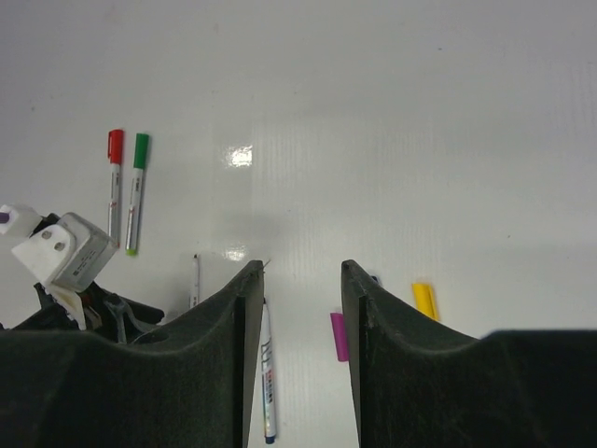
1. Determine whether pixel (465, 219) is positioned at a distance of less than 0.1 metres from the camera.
No.
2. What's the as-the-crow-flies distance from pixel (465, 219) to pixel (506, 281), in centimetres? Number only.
5.6
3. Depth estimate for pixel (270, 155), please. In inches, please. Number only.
14.1
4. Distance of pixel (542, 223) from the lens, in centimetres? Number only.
26.9
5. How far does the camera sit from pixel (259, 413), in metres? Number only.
0.348
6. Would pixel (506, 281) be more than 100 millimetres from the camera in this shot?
Yes.
